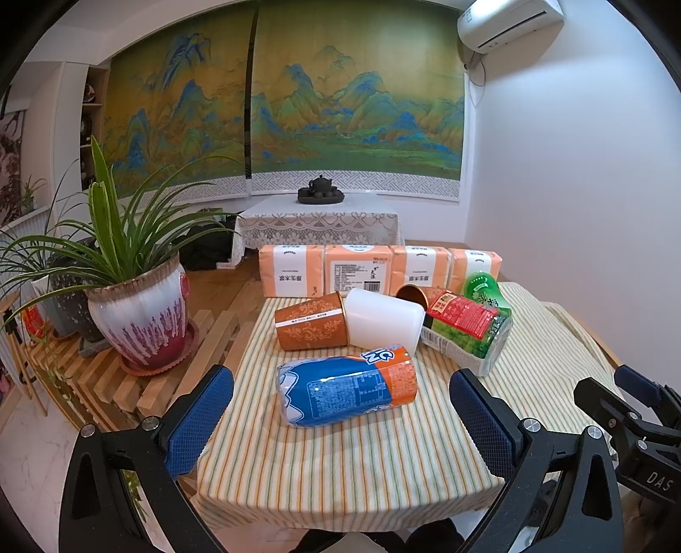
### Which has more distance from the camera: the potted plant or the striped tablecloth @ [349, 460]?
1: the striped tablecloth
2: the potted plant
2

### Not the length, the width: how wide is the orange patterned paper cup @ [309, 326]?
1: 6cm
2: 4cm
1

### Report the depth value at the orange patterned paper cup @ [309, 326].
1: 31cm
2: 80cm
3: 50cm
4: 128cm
1

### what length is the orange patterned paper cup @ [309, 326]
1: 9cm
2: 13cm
1

